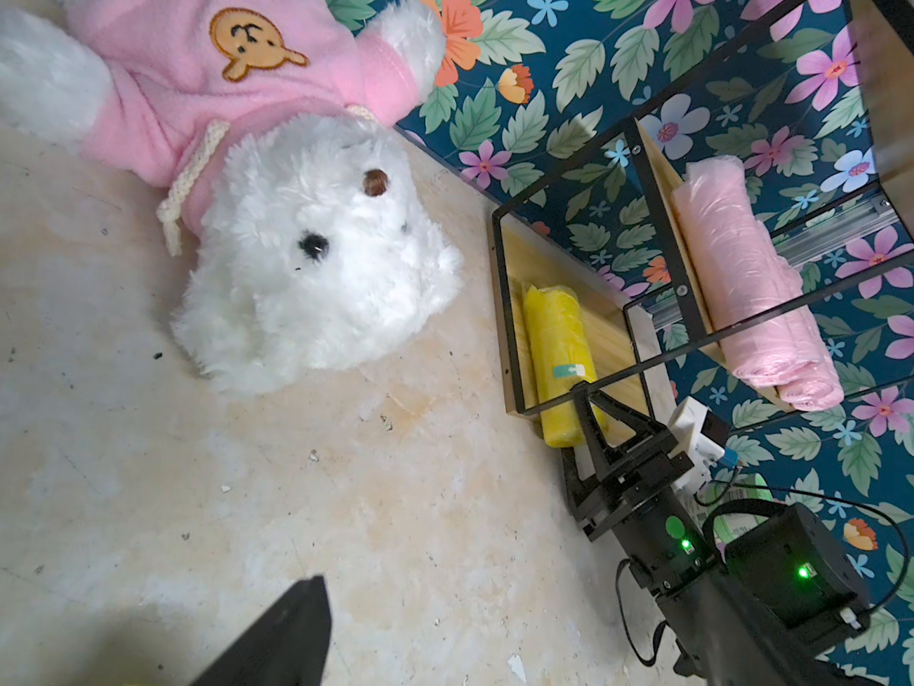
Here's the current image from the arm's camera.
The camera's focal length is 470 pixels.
Operator: If the image were mirrored left-to-right, which side would the outermost pink roll at x=750, y=280 be on relative to the yellow roll at x=562, y=359, right or left?
(A) right (B) left
Robot: (B)
Operator: In normalised coordinates running from -1 at the right edge to +1 at the left edge, is the outermost pink roll at x=750, y=280's horizontal coordinate positive or negative?
(A) negative (B) positive
Robot: (A)
